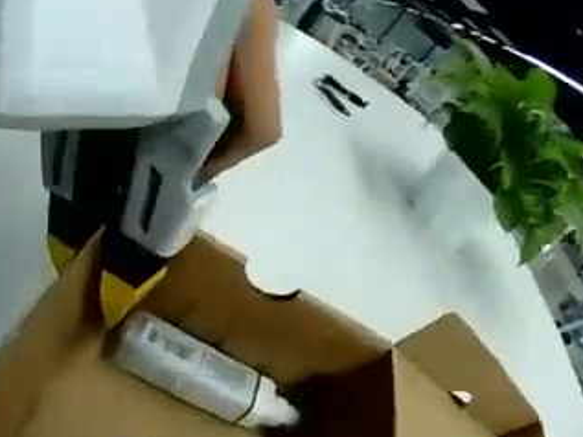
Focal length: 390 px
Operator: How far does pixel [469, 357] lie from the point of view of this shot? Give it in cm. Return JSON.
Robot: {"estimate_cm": 20.6}
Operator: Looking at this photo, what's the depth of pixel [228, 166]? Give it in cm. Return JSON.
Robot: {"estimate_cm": 15.3}
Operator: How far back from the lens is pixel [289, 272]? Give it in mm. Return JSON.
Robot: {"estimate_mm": 341}
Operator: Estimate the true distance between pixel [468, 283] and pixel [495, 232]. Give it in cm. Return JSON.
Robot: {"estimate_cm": 50.3}
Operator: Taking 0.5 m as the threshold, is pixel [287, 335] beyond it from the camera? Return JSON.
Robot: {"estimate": false}
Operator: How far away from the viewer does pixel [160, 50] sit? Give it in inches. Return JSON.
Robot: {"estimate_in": 3.1}
